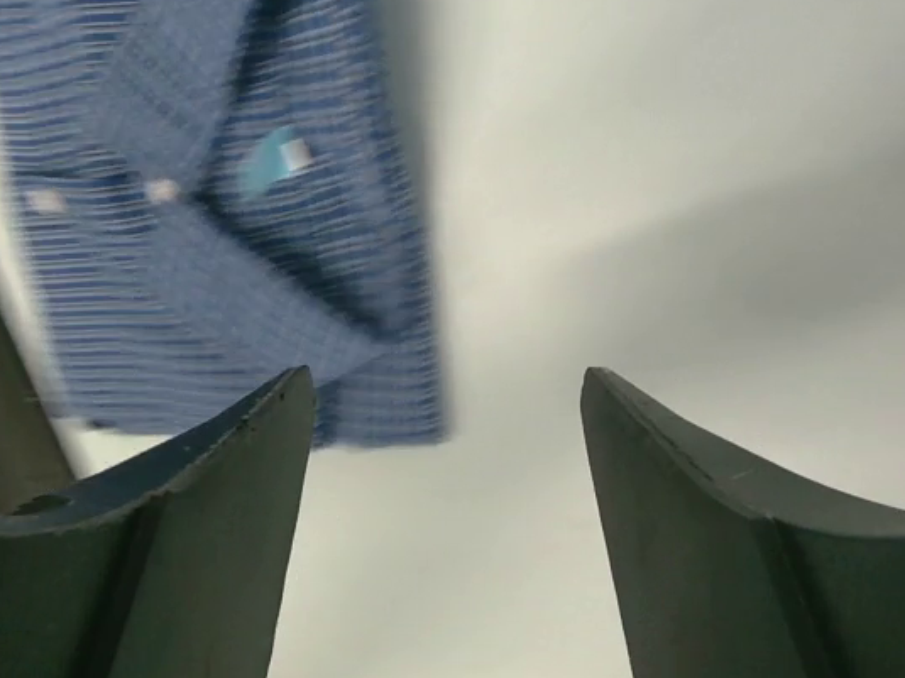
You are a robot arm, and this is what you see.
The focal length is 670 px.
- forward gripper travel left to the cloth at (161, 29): 17.1 cm
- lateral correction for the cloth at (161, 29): Left
